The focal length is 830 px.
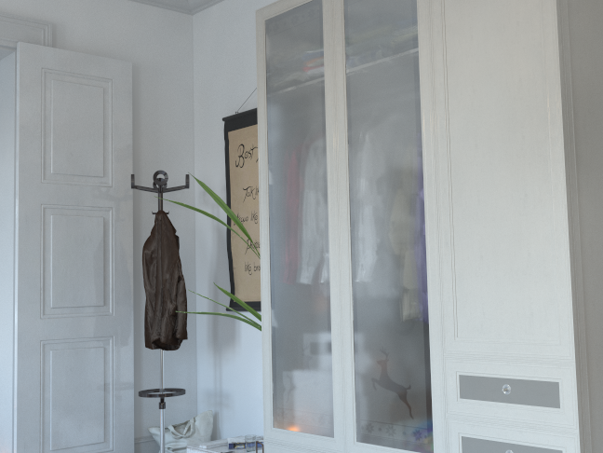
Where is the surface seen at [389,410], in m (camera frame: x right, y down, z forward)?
(0.52, 1.09, 4.88)

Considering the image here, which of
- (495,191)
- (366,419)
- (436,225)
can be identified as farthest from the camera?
(366,419)

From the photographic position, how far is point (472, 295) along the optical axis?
2.58 meters

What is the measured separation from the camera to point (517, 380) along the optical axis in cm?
244

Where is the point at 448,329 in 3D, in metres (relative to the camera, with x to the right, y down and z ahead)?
(0.47, 0.33, 2.64)

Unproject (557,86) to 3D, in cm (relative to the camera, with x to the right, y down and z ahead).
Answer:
(74, -40, 236)

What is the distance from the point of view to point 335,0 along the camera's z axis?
3100 millimetres

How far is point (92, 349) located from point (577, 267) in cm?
299

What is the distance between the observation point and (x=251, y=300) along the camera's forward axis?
4625mm

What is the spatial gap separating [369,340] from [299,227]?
3.53ft

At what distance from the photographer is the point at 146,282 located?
446 cm

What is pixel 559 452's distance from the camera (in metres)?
2.33

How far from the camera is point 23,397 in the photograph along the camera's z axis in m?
4.29

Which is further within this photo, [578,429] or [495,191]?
[495,191]

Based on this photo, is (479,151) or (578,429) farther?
(479,151)

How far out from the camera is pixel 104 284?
4634 millimetres

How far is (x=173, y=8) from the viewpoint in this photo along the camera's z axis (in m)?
5.13

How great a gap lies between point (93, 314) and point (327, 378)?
5.35 feet

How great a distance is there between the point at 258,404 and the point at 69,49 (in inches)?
88.6

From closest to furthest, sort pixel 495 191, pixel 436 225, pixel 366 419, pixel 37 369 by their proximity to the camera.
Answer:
pixel 495 191
pixel 436 225
pixel 37 369
pixel 366 419

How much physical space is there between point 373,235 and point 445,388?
8.64ft

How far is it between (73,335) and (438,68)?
8.82 ft

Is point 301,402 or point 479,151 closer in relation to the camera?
point 479,151
